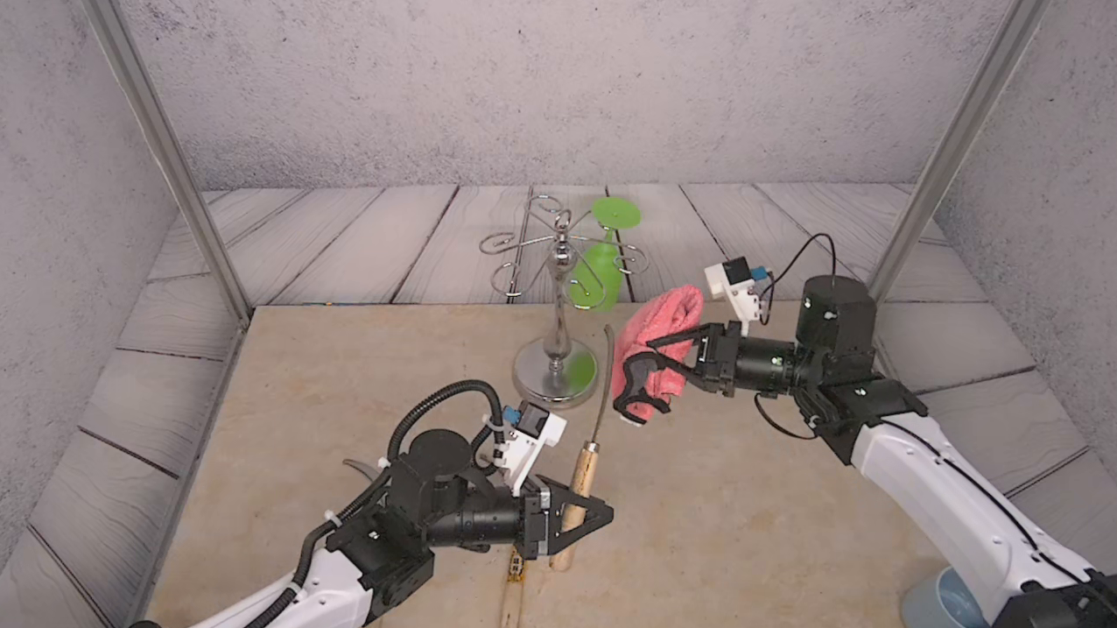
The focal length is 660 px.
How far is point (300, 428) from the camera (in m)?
1.073
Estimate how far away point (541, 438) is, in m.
0.657
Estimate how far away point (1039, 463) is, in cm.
87.4
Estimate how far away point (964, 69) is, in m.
0.937
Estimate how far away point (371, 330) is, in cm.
121.8
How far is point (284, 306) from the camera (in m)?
1.267
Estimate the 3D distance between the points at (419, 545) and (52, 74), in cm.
70.5
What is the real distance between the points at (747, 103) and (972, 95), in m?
0.313
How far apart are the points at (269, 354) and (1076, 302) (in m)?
1.197
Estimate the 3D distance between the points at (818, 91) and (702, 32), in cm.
20.1
